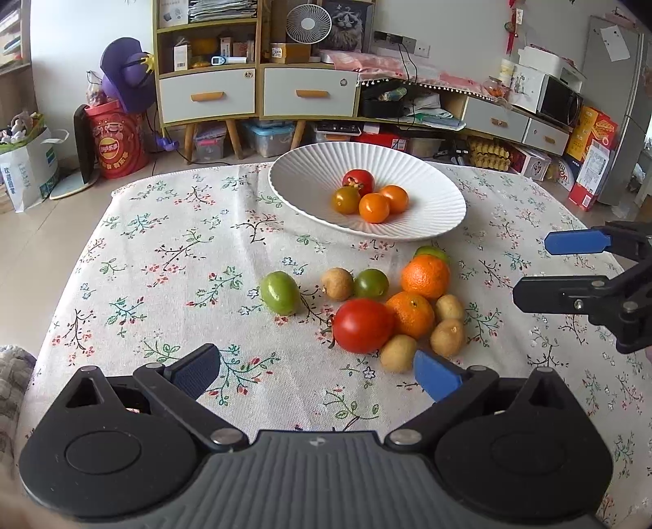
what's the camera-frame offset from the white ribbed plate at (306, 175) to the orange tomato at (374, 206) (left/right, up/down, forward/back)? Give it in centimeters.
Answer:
right by 6.7 / down by 4.6 / back by 4.4
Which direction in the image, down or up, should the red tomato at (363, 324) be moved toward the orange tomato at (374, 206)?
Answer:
up
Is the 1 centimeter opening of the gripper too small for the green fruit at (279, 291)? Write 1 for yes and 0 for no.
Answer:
1
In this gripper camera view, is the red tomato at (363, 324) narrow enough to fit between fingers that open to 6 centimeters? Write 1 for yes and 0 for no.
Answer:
1
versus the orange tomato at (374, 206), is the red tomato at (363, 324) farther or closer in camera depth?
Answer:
closer
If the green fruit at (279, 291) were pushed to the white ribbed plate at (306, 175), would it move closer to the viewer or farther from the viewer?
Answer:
farther
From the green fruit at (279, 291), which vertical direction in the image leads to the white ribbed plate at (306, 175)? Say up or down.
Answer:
up
